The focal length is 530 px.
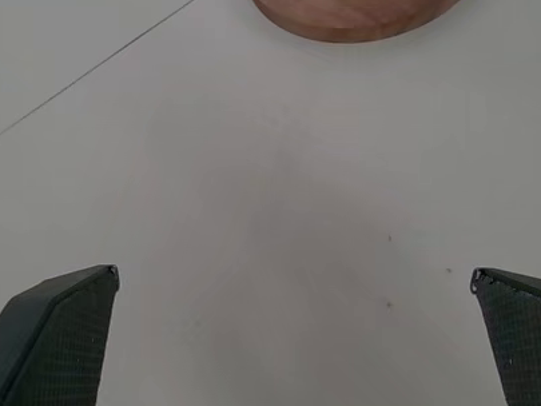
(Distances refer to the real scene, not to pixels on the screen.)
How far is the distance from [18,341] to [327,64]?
0.242 metres

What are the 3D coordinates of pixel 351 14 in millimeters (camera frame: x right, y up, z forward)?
(41, 97, 279)

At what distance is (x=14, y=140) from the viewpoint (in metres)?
0.311

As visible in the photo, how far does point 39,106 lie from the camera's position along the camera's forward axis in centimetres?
31.8

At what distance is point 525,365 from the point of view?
3.35 inches

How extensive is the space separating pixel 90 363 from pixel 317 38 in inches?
9.44

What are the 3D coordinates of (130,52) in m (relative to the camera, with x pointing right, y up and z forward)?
(-0.084, 0.089, 0.318)

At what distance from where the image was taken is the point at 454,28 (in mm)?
273

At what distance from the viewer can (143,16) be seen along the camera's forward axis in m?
0.328

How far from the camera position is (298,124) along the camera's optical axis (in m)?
0.267

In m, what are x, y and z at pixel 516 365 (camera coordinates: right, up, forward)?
(0.041, -0.027, 0.088)

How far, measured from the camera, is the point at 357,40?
28.1cm

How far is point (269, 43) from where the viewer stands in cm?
29.7

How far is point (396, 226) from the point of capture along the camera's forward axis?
22.4cm
